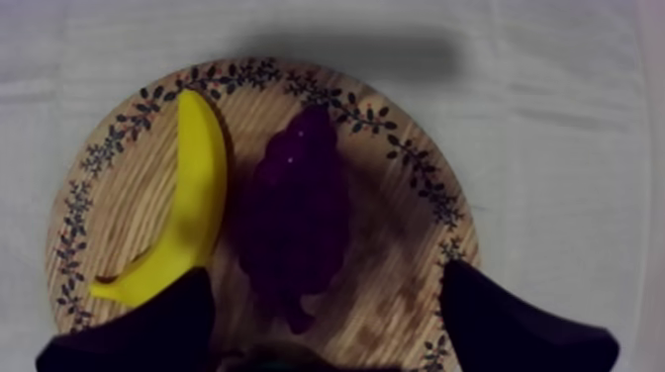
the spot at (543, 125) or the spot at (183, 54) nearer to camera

The spot at (183, 54) is closer.

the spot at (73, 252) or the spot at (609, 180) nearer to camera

The spot at (73, 252) is closer.

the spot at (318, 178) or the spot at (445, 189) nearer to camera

The spot at (318, 178) is closer.

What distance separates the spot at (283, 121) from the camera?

Estimated at 23.5 cm.

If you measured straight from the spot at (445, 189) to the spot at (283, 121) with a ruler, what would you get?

~11.5 cm

